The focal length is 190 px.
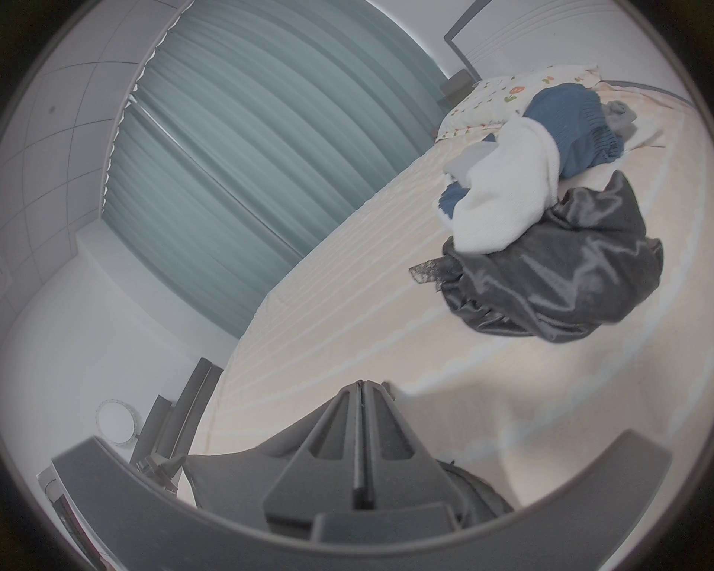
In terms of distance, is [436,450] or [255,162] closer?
[436,450]

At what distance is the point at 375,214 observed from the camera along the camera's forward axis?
719 millimetres

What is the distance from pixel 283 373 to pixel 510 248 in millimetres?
467

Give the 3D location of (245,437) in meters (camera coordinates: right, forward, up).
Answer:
(-0.251, 0.331, -0.345)

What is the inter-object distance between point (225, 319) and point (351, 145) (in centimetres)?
230.0

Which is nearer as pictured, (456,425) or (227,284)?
(456,425)

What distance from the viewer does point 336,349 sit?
1.066 ft

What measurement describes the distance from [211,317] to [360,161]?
2.417 meters

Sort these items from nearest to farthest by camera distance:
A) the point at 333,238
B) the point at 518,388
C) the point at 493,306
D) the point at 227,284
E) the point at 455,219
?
1. the point at 518,388
2. the point at 493,306
3. the point at 455,219
4. the point at 333,238
5. the point at 227,284

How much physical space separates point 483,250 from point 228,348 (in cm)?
279.6

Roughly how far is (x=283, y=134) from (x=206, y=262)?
140.5 cm

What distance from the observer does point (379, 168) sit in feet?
3.967

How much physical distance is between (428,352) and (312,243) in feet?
4.789

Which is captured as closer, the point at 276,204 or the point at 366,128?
the point at 366,128

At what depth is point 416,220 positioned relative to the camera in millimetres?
425

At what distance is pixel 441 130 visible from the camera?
0.745 meters

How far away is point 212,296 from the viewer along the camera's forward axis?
6.180 feet

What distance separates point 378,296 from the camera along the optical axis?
1.121ft

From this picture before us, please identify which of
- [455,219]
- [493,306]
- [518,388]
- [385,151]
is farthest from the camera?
[385,151]

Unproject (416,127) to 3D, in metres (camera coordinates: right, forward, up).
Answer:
(0.408, 1.050, 1.074)

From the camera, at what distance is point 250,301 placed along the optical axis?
1919mm

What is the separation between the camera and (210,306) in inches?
77.39

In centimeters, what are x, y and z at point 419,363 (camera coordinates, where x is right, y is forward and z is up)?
(7.0, 19.8, -8.5)
